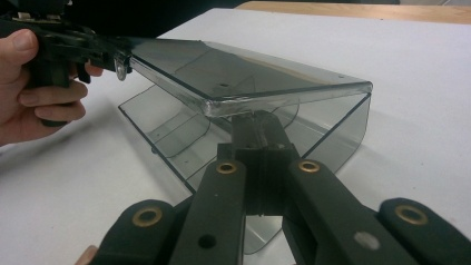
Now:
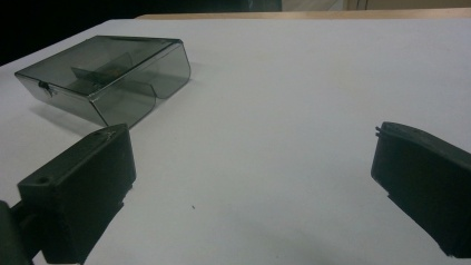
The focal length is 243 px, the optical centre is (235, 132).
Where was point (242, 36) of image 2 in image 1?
[432, 58]
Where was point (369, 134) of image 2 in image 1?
out of view
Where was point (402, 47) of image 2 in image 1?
out of view
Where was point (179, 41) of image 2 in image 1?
[366, 91]
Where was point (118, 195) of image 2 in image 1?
on the gripper
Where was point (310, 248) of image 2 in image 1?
out of view
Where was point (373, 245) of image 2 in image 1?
out of view
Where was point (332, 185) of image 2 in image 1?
out of view
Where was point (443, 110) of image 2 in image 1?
out of view
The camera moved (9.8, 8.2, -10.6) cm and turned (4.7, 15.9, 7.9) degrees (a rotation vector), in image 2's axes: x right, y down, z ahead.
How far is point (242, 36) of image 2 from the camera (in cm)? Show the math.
Same point in image 1: (432, 58)
Lens distortion: small
With the camera's turn undone = (432, 58) rotated by (-4.7, -15.9, -7.9) degrees = (328, 71)
Shift in x = 328 - 242 = 86 px
Pixels from centre = 328 - 235 = 93 px
Depth = (focal length * move right - pixels from centre * move ahead) / shift = (243 * 9.8 - 93 * (-10.6)) / 86 = (2381.4 - (-985.8)) / 86 = 3367.2 / 86 = 39.2 cm
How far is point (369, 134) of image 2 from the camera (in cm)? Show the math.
Same point in image 1: out of view, so can't triangulate
Depth ~ 17.9 cm
